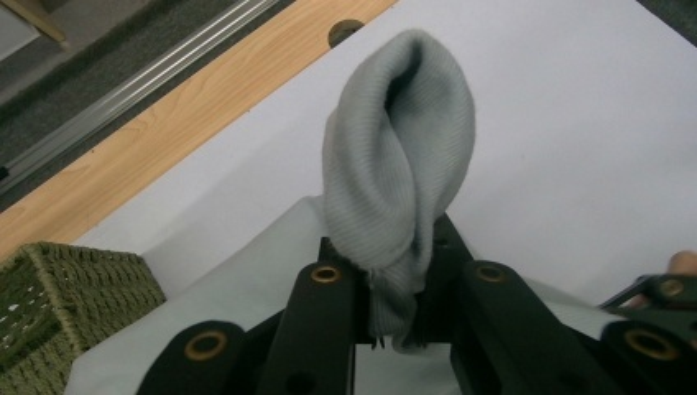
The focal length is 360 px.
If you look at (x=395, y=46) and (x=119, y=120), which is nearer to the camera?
(x=395, y=46)

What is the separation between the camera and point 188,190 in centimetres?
37.3

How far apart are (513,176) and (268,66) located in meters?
0.299

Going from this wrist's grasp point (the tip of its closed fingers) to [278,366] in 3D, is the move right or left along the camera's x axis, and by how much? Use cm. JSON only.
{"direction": "left", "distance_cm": 2.0}

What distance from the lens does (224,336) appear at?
0.061 m

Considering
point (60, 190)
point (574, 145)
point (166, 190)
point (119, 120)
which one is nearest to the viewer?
point (574, 145)

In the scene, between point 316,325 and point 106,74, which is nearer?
point 316,325

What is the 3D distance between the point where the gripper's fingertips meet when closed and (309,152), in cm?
26.8

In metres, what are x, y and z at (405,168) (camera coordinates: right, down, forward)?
(0.012, -0.006, 0.077)

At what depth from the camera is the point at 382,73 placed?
2.98 inches

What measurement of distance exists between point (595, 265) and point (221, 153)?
380 mm

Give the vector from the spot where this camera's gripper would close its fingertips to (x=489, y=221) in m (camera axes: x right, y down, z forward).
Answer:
(0.124, 0.015, 0.225)

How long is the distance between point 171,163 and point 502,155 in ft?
1.168

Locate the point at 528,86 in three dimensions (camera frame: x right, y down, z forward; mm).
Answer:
(185, -115, 366)

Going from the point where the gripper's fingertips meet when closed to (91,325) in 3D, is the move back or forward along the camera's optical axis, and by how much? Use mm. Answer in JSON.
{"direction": "forward", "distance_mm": 135}

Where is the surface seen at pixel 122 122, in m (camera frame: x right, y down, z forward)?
(-0.722, -0.240, 1.131)

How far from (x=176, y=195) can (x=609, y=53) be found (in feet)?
1.553

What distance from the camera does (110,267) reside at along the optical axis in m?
0.306

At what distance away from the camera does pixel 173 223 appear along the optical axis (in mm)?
366

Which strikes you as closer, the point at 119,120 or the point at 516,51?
the point at 516,51

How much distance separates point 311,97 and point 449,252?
0.332 m

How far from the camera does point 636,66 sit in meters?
0.360

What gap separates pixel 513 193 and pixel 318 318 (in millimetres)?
326

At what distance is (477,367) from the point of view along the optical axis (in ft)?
0.213

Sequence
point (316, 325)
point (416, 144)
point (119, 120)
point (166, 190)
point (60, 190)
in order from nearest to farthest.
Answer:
point (316, 325)
point (416, 144)
point (166, 190)
point (60, 190)
point (119, 120)

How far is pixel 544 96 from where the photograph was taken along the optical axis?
1.187ft

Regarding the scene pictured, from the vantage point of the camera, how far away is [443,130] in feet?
0.264
